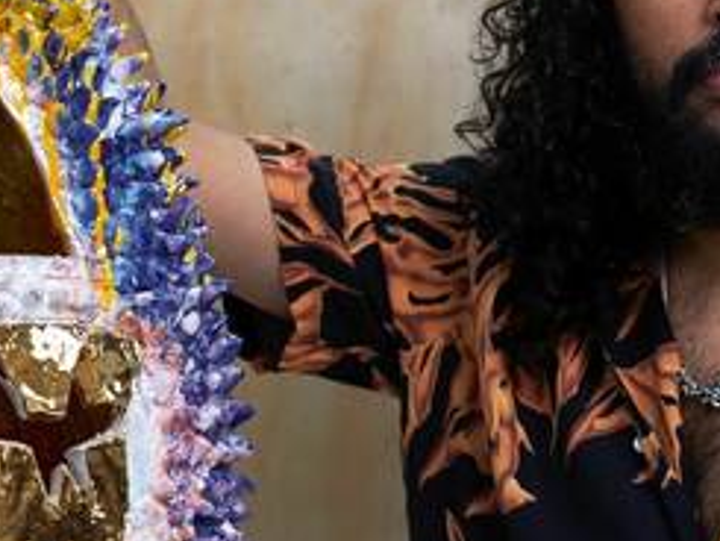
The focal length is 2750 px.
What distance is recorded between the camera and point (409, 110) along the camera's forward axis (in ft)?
7.77

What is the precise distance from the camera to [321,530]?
2.39 meters

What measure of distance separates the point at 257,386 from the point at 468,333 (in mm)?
438

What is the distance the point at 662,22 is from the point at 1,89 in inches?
23.8

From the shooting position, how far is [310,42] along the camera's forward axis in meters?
2.35

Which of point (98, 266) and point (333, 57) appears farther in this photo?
point (333, 57)

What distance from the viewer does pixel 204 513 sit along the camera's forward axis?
149cm

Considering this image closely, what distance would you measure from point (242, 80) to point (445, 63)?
7.0 inches

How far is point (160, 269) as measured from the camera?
1.47m

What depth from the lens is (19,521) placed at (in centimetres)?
144

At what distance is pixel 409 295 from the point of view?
1996 mm

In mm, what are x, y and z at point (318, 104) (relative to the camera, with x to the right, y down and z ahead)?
(-35, -142, 2356)

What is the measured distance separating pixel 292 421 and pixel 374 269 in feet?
1.35

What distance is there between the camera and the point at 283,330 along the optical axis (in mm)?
2013

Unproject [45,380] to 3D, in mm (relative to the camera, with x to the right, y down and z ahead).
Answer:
(-164, 58, 1436)

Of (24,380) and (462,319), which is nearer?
(24,380)

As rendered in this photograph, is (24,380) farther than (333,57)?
No

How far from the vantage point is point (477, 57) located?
2.23m

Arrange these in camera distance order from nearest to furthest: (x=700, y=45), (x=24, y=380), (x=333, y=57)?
1. (x=24, y=380)
2. (x=700, y=45)
3. (x=333, y=57)

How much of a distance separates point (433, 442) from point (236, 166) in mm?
245

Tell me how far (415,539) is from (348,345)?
150mm

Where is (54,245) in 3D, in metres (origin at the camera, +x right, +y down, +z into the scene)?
(-0.16, -0.01, 1.47)

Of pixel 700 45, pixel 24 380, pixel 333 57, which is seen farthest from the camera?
pixel 333 57
